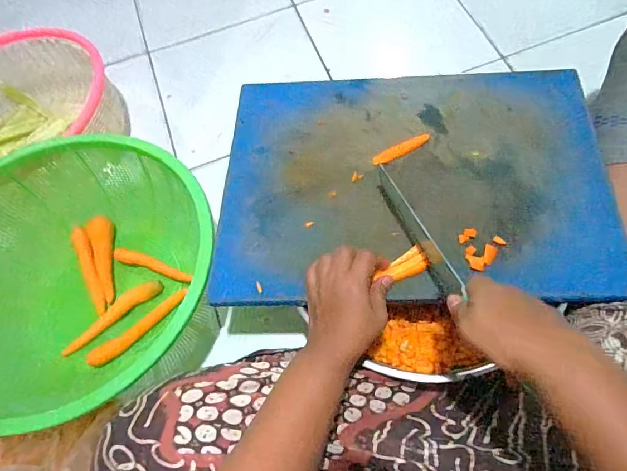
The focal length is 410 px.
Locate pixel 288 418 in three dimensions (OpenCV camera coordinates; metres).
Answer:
(-0.020, 0.149, 0.338)

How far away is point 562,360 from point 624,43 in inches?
19.95

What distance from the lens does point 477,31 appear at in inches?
30.23

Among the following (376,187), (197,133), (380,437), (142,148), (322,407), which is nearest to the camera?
(322,407)

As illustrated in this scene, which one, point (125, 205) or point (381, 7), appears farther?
point (381, 7)

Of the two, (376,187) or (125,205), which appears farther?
(125,205)

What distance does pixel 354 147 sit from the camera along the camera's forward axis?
1.735ft

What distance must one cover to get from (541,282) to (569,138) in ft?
0.64

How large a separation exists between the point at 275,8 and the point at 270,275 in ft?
2.06

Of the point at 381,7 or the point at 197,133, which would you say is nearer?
the point at 197,133

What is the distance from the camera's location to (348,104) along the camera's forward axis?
1.834 feet

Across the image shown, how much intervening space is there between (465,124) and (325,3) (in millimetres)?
493

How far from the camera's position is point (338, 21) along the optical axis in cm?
82.4

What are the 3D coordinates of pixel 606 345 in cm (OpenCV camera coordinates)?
(29.9, 11.2, 38.7)

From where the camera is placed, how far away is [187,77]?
2.603 ft

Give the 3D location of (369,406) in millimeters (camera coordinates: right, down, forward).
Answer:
(61, 183, 432)

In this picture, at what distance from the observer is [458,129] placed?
1.704ft

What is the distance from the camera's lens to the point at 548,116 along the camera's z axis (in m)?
0.50

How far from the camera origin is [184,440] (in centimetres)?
36.9

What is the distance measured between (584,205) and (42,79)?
881mm

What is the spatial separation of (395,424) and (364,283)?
0.16 metres

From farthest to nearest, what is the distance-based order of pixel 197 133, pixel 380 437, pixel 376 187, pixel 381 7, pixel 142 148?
pixel 381 7, pixel 197 133, pixel 142 148, pixel 376 187, pixel 380 437

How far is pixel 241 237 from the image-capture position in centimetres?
49.7
